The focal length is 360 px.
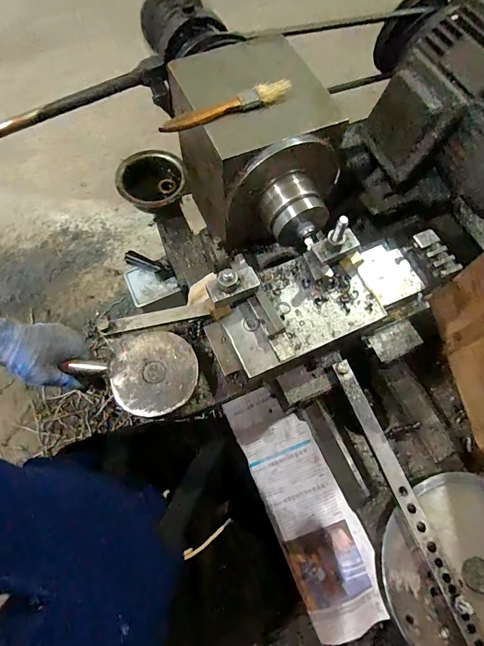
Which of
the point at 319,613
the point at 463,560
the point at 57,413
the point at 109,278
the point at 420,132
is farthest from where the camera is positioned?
the point at 109,278

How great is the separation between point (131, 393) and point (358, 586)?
0.37 metres

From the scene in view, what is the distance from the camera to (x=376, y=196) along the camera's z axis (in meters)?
0.60

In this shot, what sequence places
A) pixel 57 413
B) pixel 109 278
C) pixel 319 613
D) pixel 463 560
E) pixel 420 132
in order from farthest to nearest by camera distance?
pixel 109 278 > pixel 57 413 > pixel 420 132 > pixel 319 613 > pixel 463 560

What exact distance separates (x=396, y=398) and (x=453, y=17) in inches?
21.52

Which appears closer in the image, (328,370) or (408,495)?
(408,495)

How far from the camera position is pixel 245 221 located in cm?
48.0

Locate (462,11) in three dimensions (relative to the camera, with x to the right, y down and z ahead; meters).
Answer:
(0.313, -0.442, 0.512)

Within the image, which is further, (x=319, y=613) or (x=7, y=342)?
(x=319, y=613)

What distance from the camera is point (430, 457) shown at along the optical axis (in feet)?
1.42

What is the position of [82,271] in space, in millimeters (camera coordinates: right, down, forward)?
(-653, -211, 1479)

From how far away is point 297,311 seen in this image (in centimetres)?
41.4

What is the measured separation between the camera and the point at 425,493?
1.277 feet

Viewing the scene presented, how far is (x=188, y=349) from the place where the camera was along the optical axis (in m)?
0.42

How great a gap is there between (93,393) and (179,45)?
3.515 feet

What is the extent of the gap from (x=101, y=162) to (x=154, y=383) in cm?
159.2

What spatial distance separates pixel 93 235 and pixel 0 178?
1.709 ft

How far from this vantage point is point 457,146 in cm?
54.1

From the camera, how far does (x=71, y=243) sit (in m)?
1.52

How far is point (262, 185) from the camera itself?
16.22 inches

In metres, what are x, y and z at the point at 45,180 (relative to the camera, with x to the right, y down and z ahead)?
(-0.904, -0.653, 1.655)

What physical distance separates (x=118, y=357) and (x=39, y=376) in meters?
0.09

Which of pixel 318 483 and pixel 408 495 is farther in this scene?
pixel 318 483
